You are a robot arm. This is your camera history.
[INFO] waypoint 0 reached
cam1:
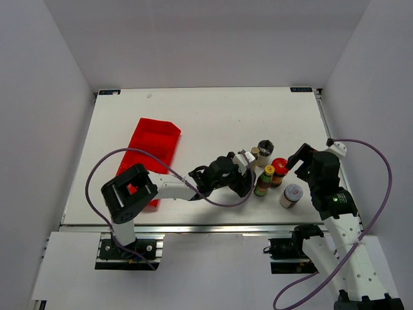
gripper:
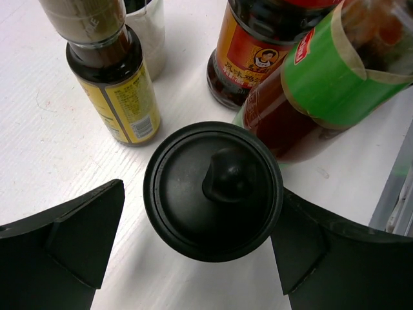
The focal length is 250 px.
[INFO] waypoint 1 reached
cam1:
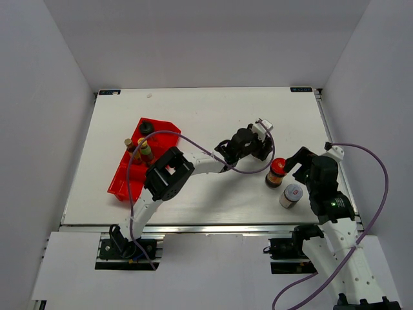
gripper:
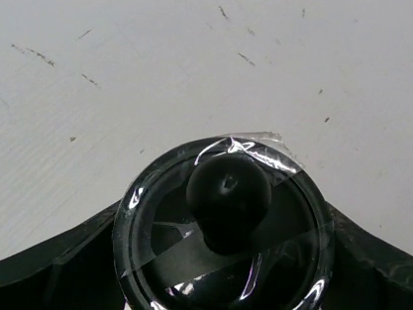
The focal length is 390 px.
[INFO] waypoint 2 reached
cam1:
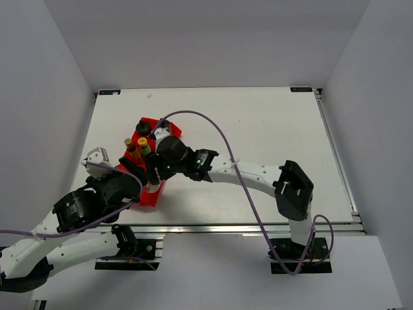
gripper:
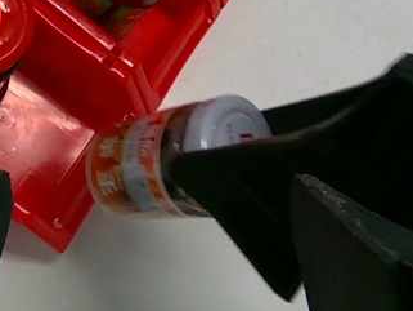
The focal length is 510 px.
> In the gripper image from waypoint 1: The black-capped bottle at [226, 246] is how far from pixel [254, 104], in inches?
6.5 inches
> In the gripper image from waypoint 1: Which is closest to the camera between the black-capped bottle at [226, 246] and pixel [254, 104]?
The black-capped bottle at [226, 246]
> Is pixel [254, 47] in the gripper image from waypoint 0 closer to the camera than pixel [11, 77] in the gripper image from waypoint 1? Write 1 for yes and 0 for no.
1
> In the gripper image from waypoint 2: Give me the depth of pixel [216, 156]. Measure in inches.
8.5 inches
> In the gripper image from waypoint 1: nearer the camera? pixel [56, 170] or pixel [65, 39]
Pixel [56, 170]
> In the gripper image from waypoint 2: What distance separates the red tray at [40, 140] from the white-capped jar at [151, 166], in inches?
6.1 inches
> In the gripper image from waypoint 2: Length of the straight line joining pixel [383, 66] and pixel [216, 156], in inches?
15.7 inches
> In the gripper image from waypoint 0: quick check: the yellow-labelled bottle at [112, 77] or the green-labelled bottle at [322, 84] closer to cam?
The green-labelled bottle
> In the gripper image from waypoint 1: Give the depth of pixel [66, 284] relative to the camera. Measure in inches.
3.5 inches
